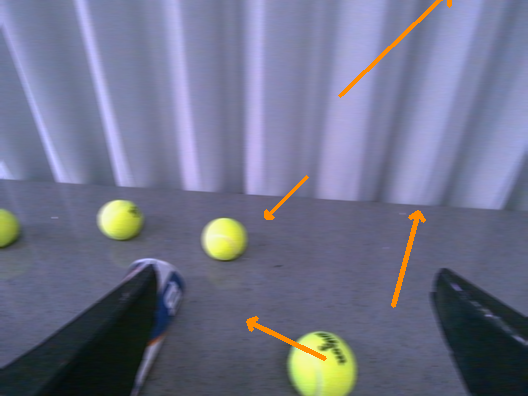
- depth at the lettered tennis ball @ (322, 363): 309 mm
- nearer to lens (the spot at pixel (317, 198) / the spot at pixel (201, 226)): the spot at pixel (201, 226)
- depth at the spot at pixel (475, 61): 577 mm
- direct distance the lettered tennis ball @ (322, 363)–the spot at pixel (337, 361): 16 mm
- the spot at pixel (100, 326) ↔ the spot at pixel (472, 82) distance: 720 mm
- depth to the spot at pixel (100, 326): 72 mm
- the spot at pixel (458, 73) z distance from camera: 574 mm
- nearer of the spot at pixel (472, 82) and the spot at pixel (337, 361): the spot at pixel (337, 361)
